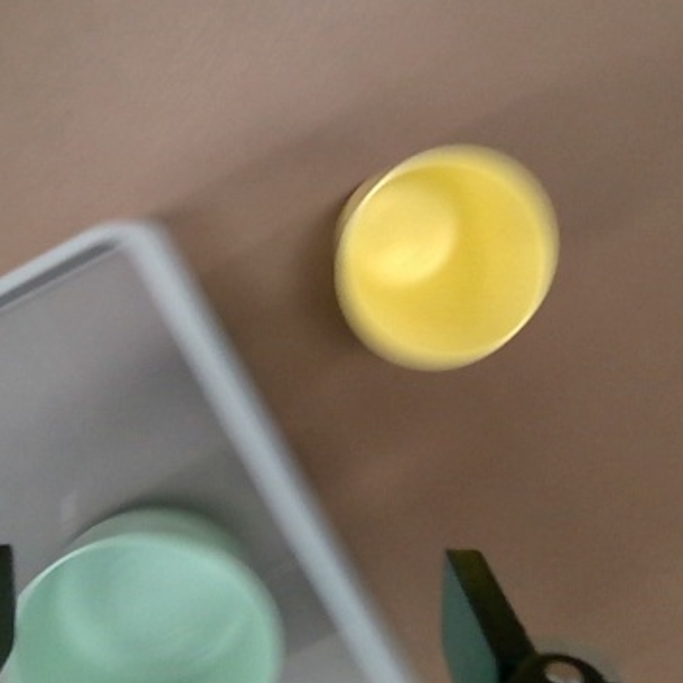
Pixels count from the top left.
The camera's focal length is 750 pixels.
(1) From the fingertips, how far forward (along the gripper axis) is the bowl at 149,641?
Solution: 21cm
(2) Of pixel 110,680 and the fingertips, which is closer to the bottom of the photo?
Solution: Pixel 110,680
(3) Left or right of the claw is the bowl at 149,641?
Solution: Left
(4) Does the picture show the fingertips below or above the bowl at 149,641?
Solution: Above
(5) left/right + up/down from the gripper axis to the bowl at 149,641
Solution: Left: 6cm, down: 14cm
